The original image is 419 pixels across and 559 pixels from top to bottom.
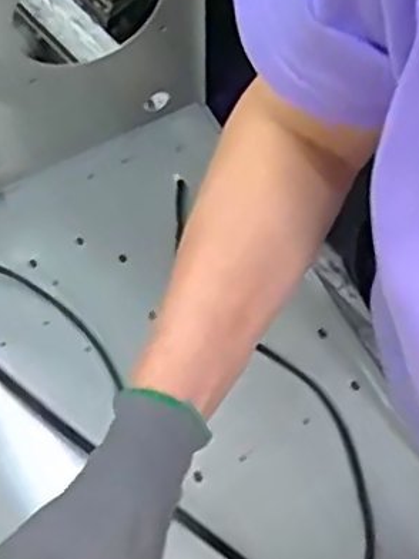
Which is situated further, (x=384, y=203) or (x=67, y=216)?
(x=67, y=216)

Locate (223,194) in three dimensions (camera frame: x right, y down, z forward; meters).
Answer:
(0.007, -0.045, 0.431)

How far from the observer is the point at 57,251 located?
657mm

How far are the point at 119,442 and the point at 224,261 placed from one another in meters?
0.099

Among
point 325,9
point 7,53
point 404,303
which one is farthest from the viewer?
point 7,53

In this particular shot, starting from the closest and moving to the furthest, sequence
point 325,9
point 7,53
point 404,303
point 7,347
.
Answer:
1. point 325,9
2. point 404,303
3. point 7,53
4. point 7,347

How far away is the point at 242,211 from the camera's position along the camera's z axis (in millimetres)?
424

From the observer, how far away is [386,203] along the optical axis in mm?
328

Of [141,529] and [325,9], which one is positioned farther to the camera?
[141,529]

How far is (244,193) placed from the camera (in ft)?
1.399

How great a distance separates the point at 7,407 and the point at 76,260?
0.120 metres

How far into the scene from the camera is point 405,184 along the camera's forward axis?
31.0 centimetres

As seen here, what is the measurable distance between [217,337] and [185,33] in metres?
0.297

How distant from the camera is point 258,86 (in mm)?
454

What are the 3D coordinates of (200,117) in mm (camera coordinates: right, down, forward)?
(-8, -140, 698)

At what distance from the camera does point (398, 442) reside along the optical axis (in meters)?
0.607

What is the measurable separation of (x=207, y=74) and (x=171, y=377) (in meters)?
0.338

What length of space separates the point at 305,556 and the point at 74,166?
34.2 cm

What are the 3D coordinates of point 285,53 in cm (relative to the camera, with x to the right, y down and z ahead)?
(3.1, -9.3, 32.8)

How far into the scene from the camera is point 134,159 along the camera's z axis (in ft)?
2.260

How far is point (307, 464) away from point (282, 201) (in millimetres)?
240

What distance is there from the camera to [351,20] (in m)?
0.296
